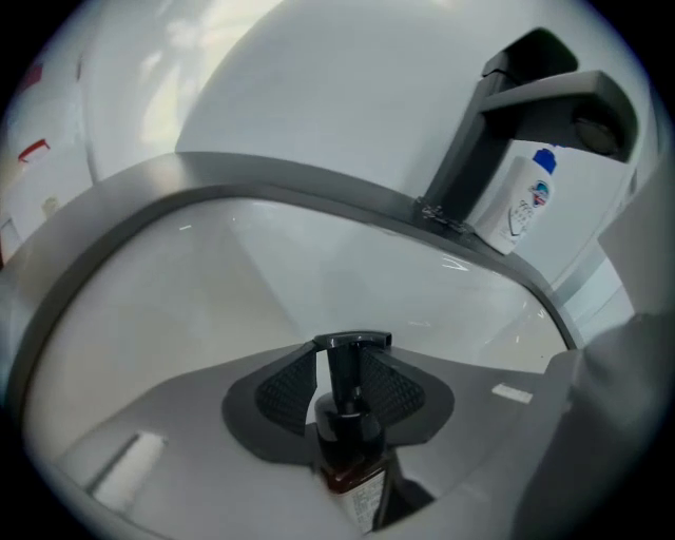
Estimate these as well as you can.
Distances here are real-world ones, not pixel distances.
The estimated distance from the point at x=276, y=143 to the point at x=484, y=222 is 261 millimetres.
The camera's distance to the point at x=435, y=150 comes out to 140 millimetres.
The distance between the lens and the point at x=301, y=147 is 148 millimetres.
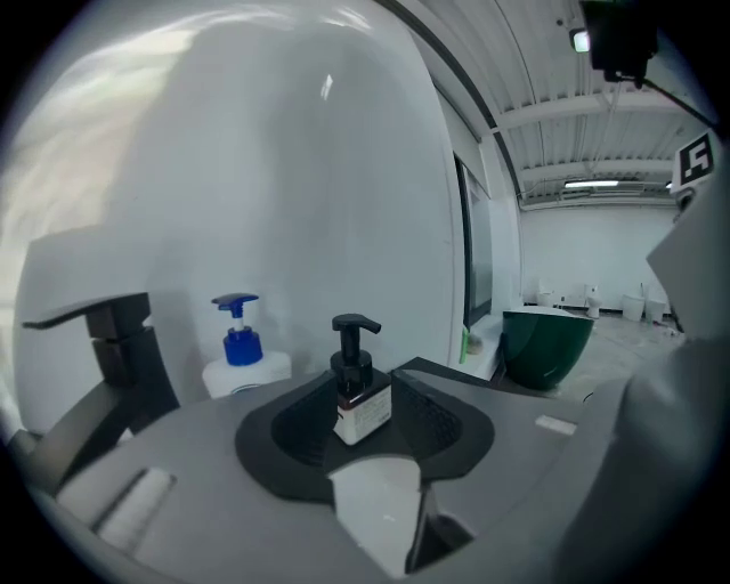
The estimated distance from the black bottle seen at x=362, y=413 to the white bottle seen at x=241, y=365 is 128 millimetres.
The camera's distance to the white bottle seen at x=241, y=365 comes out to 114 millimetres.
The distance between the lens and the black bottle seen at x=362, y=413 is 162 millimetres.
